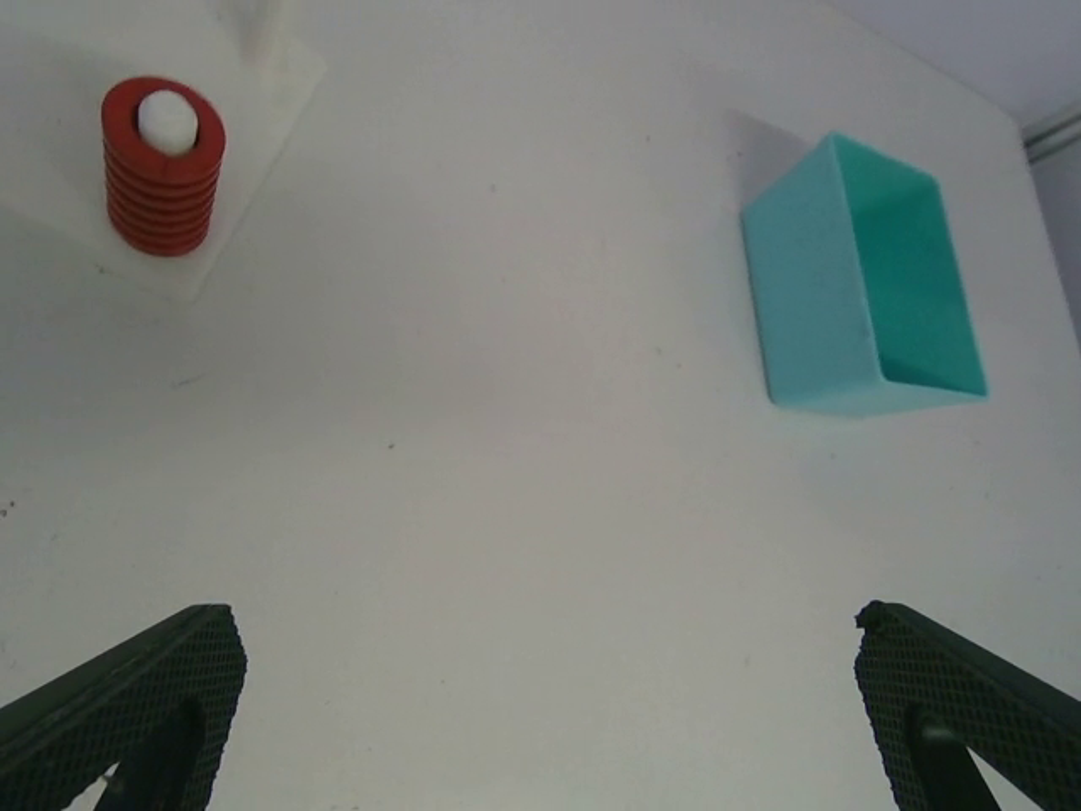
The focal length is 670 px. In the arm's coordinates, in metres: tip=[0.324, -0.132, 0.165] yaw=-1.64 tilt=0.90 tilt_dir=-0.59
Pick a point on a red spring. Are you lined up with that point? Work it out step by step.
Red spring: at (162, 166)
Where the gripper would land if lowered straight down: (298, 634)
Gap right in the picture: about -0.061 m
Gap up in the picture: about 0.121 m
Picture right, in the arm's axes = (cos(yaw), sin(yaw)) = (cos(-1.64), sin(-1.64)) = (-0.069, -0.998)
Picture up, in the arm's axes = (-sin(yaw), cos(yaw)) = (0.998, -0.069)
Move = gap right * picture right + gap up * picture up = -0.061 * (-0.069, -0.998) + 0.121 * (0.998, -0.069) = (0.125, 0.053) m
New position = tip + move = (0.324, -0.132) + (0.125, 0.053) = (0.449, -0.079) m
Distance to move = sqrt(0.125^2 + 0.053^2) = 0.136 m
Lined up (within 0.02 m)? 0.136 >= 0.02, so no
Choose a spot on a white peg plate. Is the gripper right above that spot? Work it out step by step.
White peg plate: at (254, 102)
Where the gripper would land if lowered straight down: (298, 634)
Gap right in the picture: about -0.038 m
Gap up in the picture: about 0.195 m
Picture right, in the arm's axes = (cos(yaw), sin(yaw)) = (cos(-1.64), sin(-1.64)) = (-0.069, -0.998)
Picture up, in the arm's axes = (-sin(yaw), cos(yaw)) = (0.998, -0.069)
Move = gap right * picture right + gap up * picture up = -0.038 * (-0.069, -0.998) + 0.195 * (0.998, -0.069) = (0.197, 0.024) m
New position = tip + move = (0.324, -0.132) + (0.197, 0.024) = (0.521, -0.108) m
Distance to move = sqrt(0.197^2 + 0.024^2) = 0.198 m
Lined up (within 0.02 m)? 0.198 >= 0.02, so no
